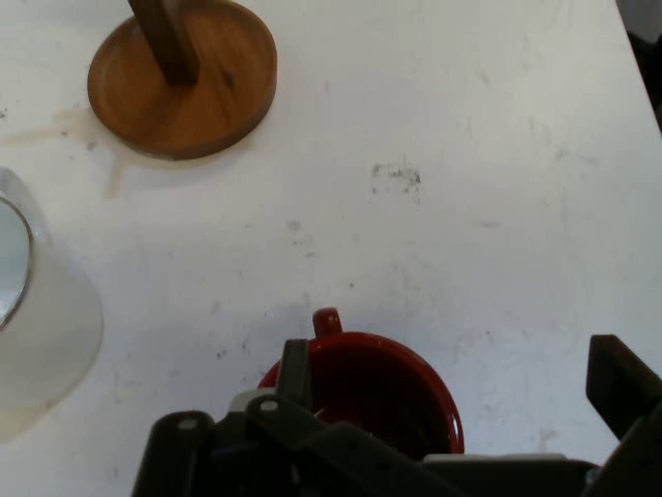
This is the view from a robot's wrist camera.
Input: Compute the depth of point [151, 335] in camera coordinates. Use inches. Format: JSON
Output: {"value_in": 16.1}
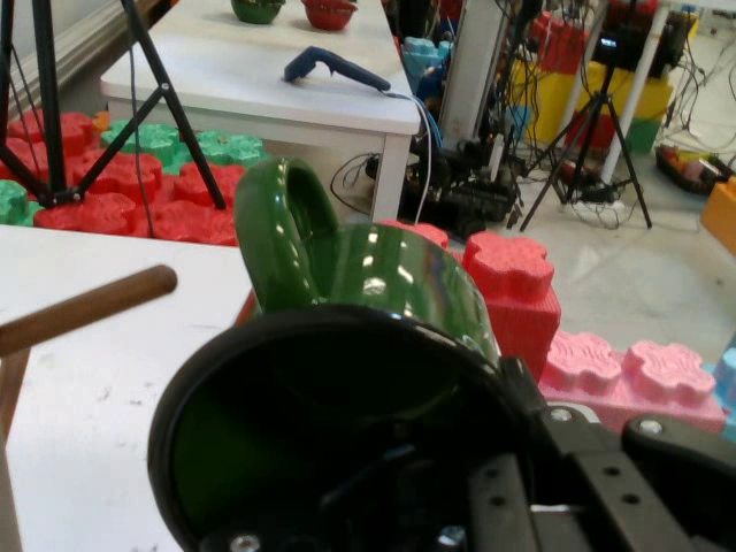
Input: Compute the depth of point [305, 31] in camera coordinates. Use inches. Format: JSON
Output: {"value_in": 75.6}
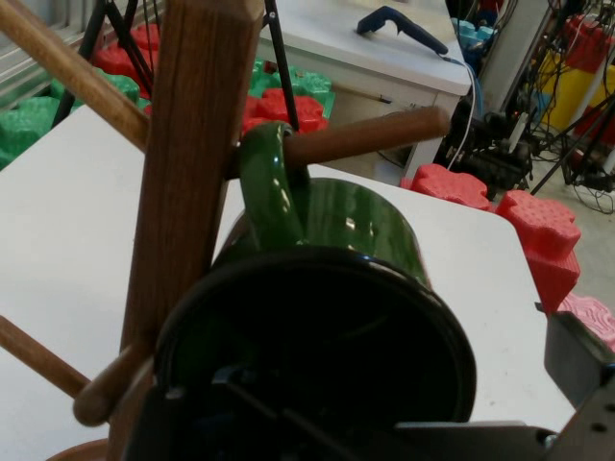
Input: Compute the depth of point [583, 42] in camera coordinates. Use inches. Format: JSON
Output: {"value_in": 119.5}
